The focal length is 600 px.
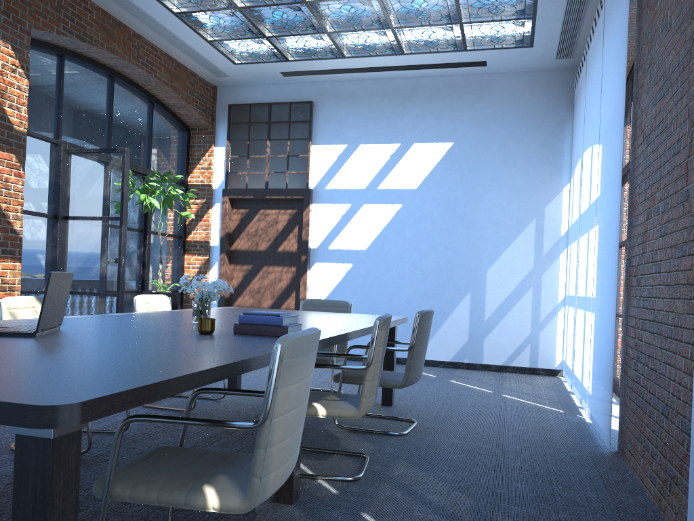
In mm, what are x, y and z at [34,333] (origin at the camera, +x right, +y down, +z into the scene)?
(-1322, 207, 2544)

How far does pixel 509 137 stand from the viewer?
801cm

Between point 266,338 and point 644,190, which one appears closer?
point 266,338

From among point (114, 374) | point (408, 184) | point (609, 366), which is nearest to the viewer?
point (114, 374)

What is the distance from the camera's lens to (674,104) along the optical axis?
10.2 feet

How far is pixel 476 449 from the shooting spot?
13.5 feet

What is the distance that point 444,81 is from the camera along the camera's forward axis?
8.25 metres

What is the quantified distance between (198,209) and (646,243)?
693 centimetres

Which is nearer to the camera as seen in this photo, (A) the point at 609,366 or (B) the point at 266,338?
(B) the point at 266,338

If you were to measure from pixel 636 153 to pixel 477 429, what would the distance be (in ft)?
7.57

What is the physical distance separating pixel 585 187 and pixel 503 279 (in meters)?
2.12

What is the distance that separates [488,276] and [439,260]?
0.70 metres

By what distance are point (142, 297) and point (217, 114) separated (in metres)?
4.87

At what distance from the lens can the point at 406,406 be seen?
546cm

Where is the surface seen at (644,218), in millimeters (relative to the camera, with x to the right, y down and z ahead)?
(1822, -406, 3674)

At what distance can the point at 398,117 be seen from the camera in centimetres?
841

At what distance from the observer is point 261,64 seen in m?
8.13

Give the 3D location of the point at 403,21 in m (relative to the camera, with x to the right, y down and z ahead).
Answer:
(0.63, -2.91, 6.64)

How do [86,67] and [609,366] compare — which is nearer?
[609,366]

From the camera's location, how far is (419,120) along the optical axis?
8.33 meters

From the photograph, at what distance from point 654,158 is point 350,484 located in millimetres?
2549

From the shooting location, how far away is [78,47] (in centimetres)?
659

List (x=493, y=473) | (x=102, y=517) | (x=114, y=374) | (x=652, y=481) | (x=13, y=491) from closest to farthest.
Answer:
(x=13, y=491) < (x=114, y=374) < (x=102, y=517) < (x=652, y=481) < (x=493, y=473)
